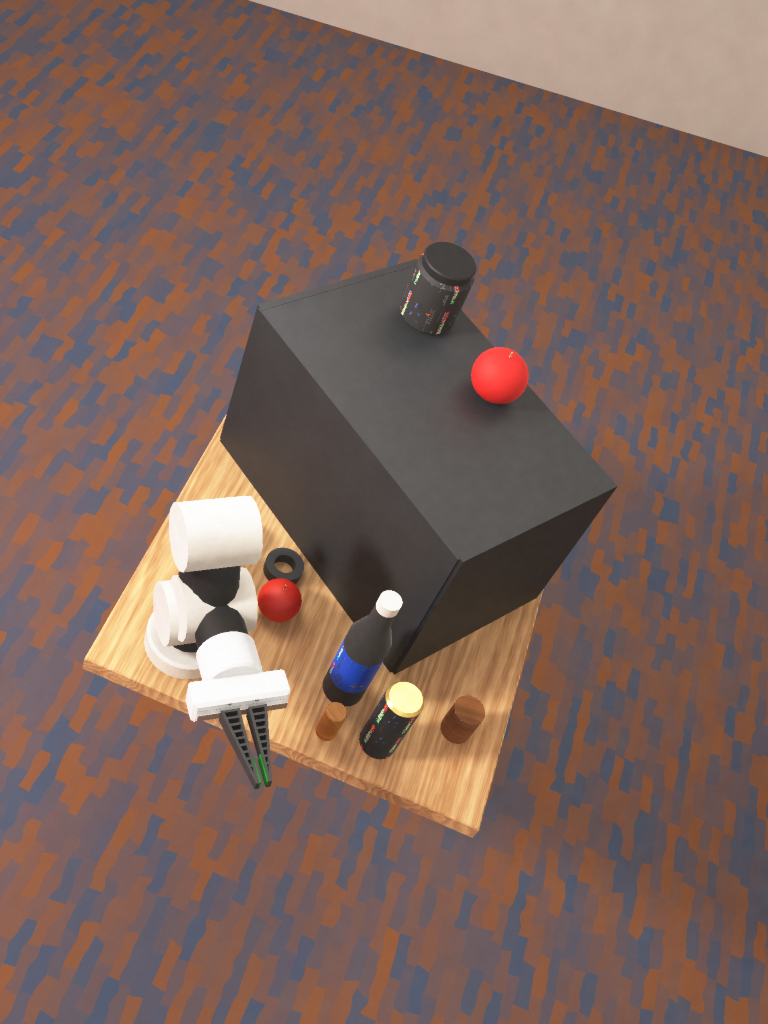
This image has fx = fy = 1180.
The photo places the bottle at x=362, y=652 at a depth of 5 ft.
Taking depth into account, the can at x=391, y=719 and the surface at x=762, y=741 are 5 ft apart.
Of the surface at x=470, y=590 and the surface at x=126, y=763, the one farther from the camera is the surface at x=126, y=763.
